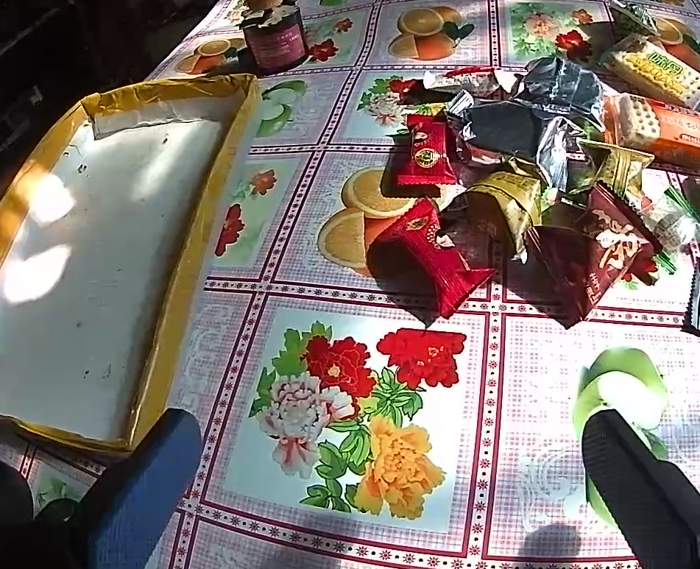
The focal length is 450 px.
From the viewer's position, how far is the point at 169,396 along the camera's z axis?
0.219 metres

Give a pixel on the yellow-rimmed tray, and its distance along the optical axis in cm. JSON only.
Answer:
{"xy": [85, 255], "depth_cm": 29.1}

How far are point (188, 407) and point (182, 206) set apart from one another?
152mm

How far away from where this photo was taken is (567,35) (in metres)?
0.346

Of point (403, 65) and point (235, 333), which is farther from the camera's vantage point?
point (403, 65)

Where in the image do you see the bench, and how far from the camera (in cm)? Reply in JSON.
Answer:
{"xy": [467, 491], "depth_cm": 16.7}

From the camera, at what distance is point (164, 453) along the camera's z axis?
9.3 centimetres

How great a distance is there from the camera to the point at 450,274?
0.211 m

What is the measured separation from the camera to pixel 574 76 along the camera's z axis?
0.281m

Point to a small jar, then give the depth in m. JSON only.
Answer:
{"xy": [276, 38], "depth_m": 0.376}

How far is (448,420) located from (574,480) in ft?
0.201

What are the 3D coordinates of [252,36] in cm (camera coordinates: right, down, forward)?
(-9.8, -23.4, 37.8)

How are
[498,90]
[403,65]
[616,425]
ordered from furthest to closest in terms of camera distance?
[403,65] → [498,90] → [616,425]

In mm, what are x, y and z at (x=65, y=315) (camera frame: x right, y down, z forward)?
(-192, 21, 261)

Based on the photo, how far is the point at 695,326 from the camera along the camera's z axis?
18.2cm

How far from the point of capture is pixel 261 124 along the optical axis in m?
0.350

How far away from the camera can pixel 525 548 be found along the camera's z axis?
147 millimetres

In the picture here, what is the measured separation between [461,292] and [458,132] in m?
0.115

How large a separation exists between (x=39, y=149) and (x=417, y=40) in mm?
364

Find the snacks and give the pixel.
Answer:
(570,182)

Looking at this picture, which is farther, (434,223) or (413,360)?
(434,223)
